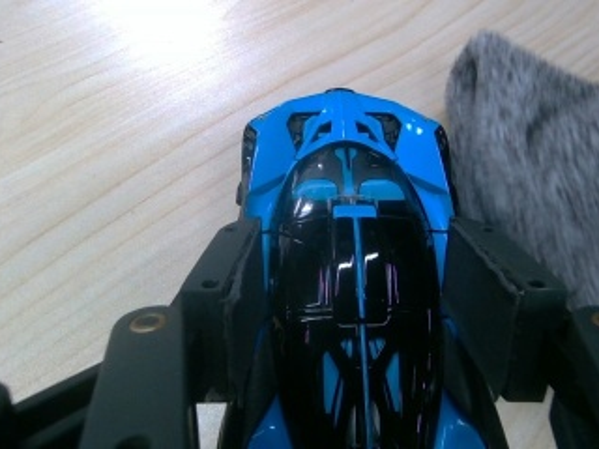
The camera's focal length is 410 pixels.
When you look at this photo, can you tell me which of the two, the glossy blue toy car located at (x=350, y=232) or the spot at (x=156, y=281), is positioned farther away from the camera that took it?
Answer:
The spot at (x=156, y=281)
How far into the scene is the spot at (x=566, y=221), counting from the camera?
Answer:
11.7 cm
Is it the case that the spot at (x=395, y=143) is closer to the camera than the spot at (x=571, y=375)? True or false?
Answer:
False
